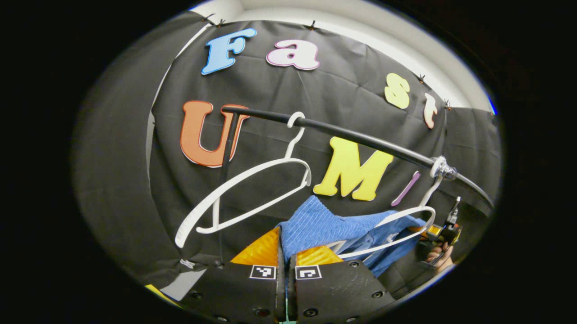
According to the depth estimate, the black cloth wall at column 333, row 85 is 48 cm from the camera.
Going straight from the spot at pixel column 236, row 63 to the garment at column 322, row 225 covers 66 cm.
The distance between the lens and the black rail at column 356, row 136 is 18 cm.
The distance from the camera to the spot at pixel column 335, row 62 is 45 cm.
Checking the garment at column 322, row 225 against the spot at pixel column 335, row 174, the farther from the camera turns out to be the spot at pixel column 335, row 174.
